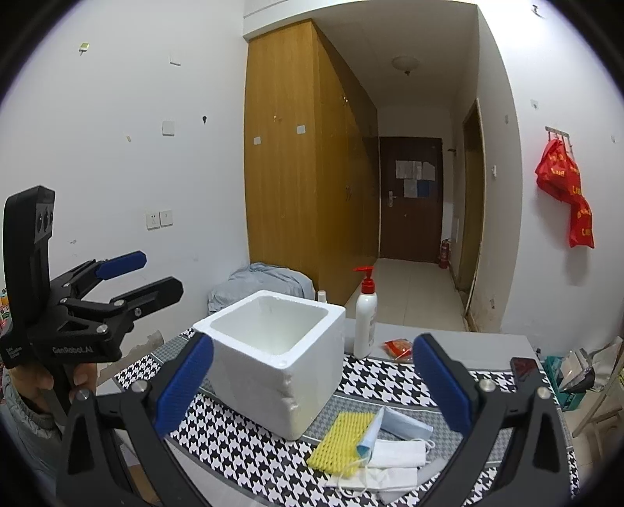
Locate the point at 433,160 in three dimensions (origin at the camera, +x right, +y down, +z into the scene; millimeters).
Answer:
(1909, -1665, 3163)

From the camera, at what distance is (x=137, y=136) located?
850mm

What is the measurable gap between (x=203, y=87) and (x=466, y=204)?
2761 millimetres

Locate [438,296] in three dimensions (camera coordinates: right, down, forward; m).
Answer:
(1.432, 0.358, 2.445)

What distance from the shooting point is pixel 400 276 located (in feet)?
10.251

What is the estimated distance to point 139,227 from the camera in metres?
0.988

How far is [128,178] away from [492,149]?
2.341m

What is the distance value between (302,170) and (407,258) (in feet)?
9.469

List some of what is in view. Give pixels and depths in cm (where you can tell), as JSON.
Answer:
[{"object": "blue mask", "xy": [401, 422], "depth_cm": 27.5}, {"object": "box", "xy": [272, 358], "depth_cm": 25.7}, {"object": "net", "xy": [343, 436]}, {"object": "dark phone", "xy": [524, 369]}, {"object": "red-capped pump bottle", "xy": [364, 316], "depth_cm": 45.5}, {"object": "red packet", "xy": [397, 346], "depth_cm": 47.9}]

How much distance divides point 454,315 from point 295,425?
7.430 ft

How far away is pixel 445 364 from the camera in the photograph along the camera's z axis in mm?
78

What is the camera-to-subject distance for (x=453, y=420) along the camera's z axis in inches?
2.43

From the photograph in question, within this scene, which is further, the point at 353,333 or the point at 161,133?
the point at 161,133

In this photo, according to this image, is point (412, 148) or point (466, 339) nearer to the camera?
point (466, 339)

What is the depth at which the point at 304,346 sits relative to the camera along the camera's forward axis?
279mm

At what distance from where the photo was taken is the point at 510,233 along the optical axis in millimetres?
1075

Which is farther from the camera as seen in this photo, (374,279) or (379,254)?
(379,254)

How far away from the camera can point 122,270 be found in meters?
0.185
